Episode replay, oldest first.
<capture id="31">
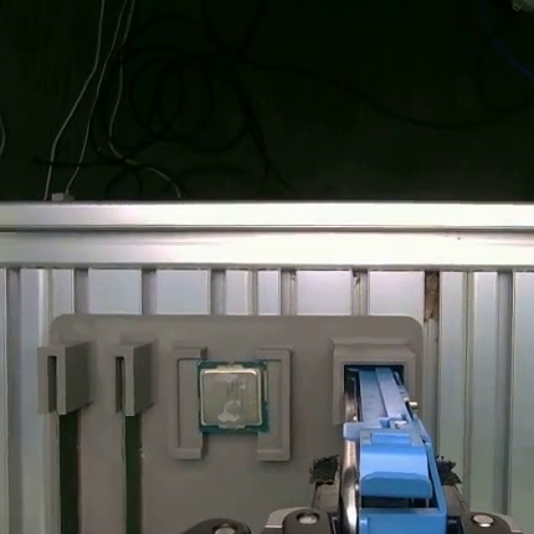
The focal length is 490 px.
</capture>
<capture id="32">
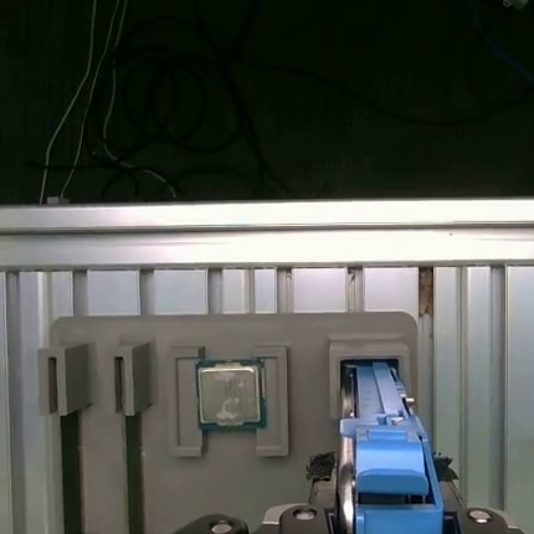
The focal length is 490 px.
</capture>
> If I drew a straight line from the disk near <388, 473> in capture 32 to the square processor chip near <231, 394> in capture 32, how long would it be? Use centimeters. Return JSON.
{"answer_cm": 15.4}
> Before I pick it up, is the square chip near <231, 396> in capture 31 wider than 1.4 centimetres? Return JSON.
{"answer": true}
